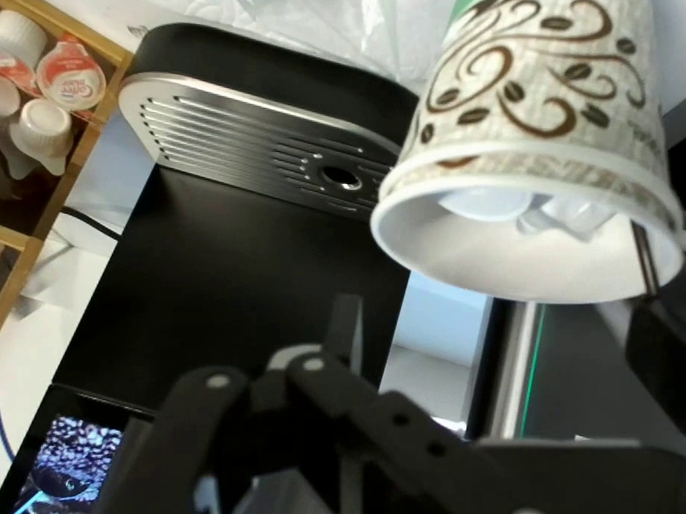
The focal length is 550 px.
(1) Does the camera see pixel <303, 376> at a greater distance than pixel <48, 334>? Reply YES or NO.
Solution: NO
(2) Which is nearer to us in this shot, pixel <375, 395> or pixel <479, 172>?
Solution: Of the two, pixel <375, 395> and pixel <479, 172>, the one nearest the camera is pixel <375, 395>.
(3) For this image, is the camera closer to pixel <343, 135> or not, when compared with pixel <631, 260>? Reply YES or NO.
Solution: NO
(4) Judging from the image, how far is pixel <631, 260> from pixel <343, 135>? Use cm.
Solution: Pixel <631, 260> and pixel <343, 135> sit about 17.8 cm from each other.
